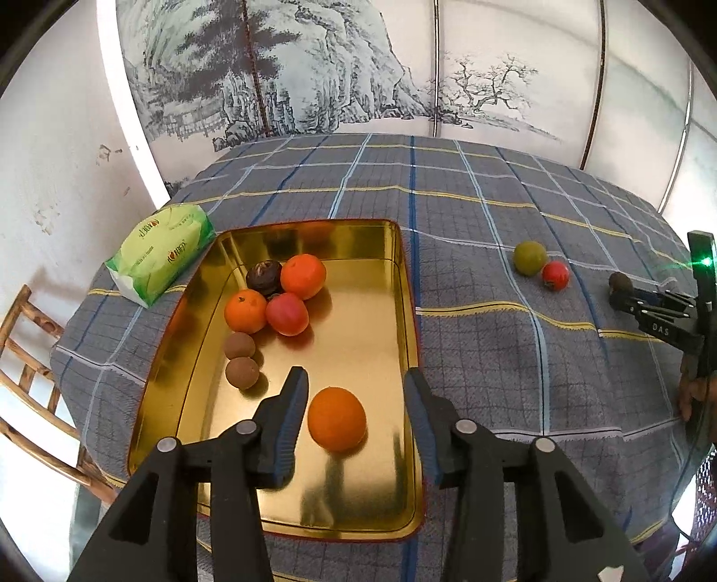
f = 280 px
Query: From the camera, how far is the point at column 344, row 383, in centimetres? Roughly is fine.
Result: Roughly 19 cm.
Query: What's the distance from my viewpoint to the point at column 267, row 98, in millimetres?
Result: Roughly 598 mm.
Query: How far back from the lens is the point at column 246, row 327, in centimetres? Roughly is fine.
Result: Roughly 21 cm.
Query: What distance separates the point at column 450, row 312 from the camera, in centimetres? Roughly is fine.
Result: Roughly 23 cm.
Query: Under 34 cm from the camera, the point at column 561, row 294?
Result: Yes.
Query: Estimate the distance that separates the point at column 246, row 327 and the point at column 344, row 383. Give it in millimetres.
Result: Roughly 89 mm.
